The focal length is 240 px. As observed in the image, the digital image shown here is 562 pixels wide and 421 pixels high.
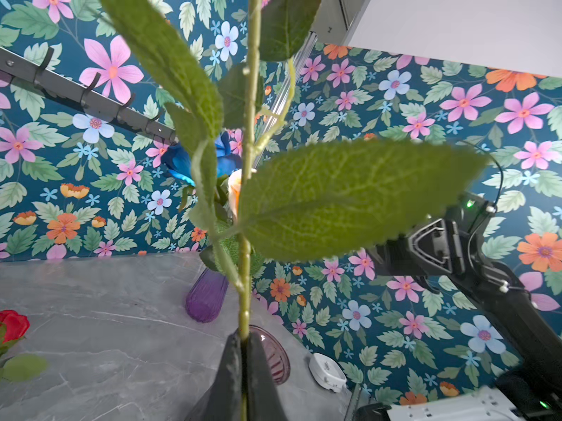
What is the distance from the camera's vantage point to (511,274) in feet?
1.382

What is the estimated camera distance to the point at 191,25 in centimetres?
56.2

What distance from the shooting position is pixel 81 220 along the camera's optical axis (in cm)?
55.9

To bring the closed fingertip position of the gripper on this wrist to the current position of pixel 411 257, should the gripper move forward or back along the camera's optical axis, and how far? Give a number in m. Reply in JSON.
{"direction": "forward", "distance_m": 0.235}

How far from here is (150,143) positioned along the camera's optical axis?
624mm

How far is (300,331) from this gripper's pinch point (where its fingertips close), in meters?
0.918

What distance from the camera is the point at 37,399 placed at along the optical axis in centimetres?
30.5

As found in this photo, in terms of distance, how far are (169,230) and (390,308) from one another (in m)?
0.795

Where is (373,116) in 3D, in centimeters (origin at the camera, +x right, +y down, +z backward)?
(30.3, -29.7, -84.5)

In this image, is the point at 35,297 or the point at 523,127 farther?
the point at 523,127

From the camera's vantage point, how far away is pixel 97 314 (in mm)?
477

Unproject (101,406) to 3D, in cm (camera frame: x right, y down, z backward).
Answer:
(-29.7, 30.5, -34.8)

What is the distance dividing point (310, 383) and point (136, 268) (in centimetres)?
61.3

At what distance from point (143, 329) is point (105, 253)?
29.2cm

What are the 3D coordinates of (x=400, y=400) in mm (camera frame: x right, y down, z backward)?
(361, 551, -781)

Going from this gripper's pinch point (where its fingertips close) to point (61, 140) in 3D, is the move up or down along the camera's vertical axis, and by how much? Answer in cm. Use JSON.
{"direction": "up", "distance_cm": 19.6}

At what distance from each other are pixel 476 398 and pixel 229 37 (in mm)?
942

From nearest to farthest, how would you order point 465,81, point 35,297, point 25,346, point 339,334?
point 25,346
point 35,297
point 465,81
point 339,334

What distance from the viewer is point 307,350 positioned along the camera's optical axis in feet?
2.715

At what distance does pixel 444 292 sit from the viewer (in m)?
0.749

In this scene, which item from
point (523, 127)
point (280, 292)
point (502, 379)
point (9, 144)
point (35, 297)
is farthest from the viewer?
point (280, 292)

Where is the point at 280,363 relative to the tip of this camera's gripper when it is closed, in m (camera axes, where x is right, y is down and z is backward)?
(0.010, 0.176, -0.280)

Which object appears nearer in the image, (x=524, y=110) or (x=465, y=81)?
(x=524, y=110)

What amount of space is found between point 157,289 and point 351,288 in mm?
638

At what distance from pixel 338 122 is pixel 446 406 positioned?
30.18 inches

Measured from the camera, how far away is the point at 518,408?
445 mm

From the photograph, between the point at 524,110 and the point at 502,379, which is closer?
the point at 502,379
